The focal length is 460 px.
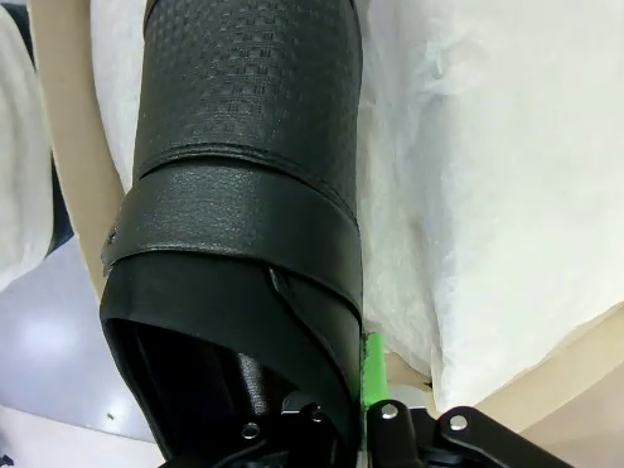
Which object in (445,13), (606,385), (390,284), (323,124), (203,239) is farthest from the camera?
(606,385)

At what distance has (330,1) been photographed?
11.9 cm

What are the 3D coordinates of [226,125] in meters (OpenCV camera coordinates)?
(-0.020, -0.025, 0.103)

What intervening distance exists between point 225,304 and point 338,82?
68 millimetres

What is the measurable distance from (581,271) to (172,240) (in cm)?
26.6

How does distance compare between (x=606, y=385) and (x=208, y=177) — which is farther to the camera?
(x=606, y=385)

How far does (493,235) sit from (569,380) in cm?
14.4

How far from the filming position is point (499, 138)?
0.629 feet

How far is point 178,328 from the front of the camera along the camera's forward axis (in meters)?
0.09

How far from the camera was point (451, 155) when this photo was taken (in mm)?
190

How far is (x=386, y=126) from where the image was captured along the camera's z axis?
235 mm

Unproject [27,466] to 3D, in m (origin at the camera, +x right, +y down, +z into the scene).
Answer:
(-1.917, 1.569, 2.363)

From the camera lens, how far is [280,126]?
106 millimetres

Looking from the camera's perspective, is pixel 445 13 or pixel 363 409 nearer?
pixel 363 409

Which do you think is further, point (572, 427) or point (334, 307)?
point (572, 427)

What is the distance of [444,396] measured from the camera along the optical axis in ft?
0.81

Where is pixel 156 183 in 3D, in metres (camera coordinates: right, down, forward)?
(-0.036, -0.012, 0.101)

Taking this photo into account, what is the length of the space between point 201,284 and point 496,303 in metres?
0.18

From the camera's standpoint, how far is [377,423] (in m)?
0.10

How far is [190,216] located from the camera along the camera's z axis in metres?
0.09

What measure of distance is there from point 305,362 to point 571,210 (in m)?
0.21

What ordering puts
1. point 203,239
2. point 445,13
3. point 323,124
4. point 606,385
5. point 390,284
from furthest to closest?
point 606,385
point 390,284
point 445,13
point 323,124
point 203,239
